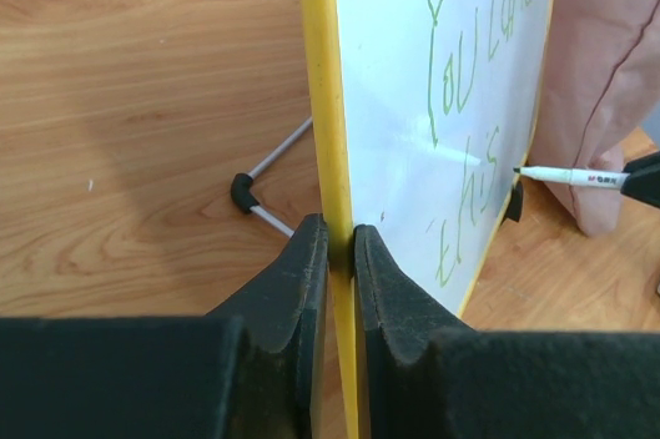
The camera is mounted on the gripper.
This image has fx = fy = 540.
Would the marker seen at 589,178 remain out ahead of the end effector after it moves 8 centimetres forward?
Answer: yes
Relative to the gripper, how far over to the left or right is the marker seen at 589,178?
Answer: right: 0.143 metres
